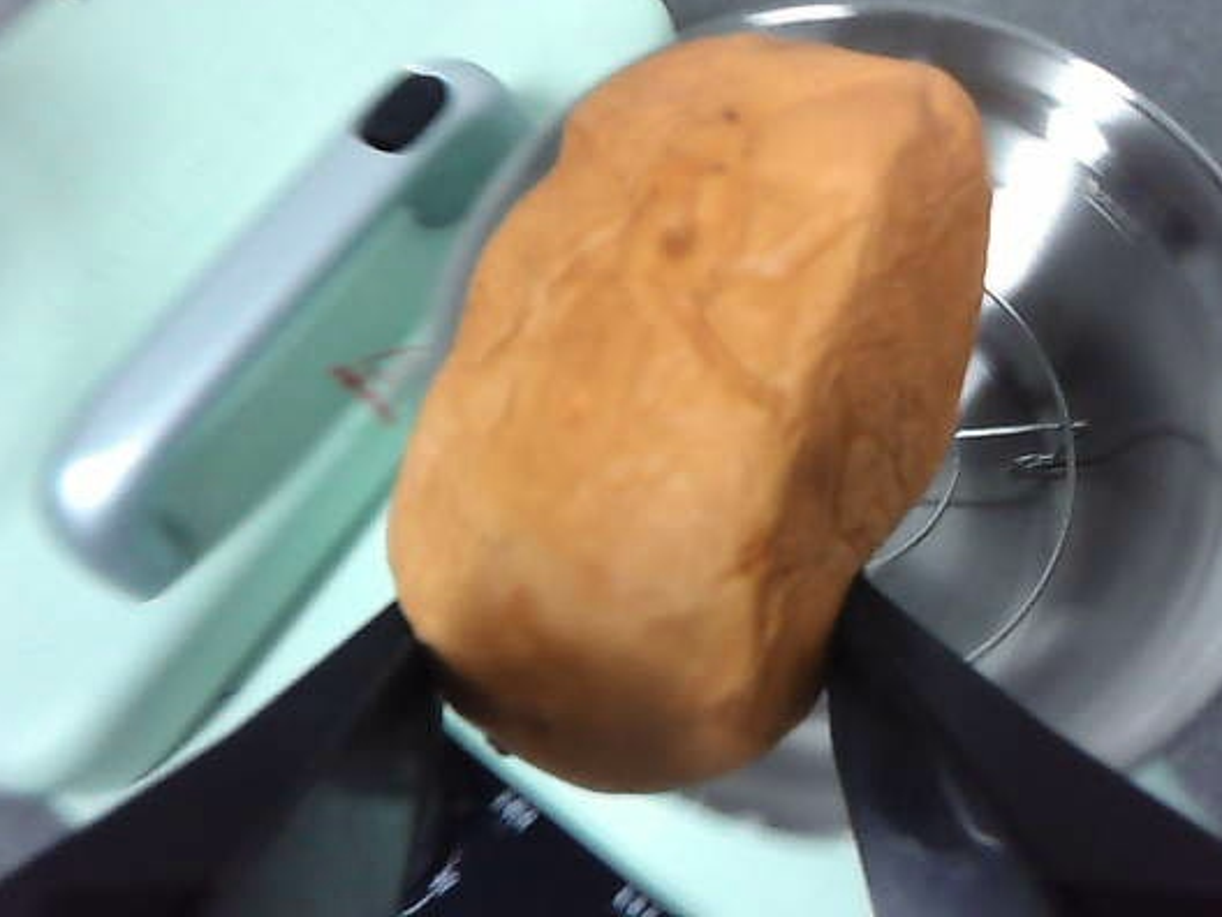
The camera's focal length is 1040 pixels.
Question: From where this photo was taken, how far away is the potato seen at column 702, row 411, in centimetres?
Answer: Approximately 8.4 cm

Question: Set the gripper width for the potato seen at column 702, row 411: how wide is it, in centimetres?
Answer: Approximately 5.0 cm

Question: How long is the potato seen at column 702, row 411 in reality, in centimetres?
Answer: Approximately 7.4 cm

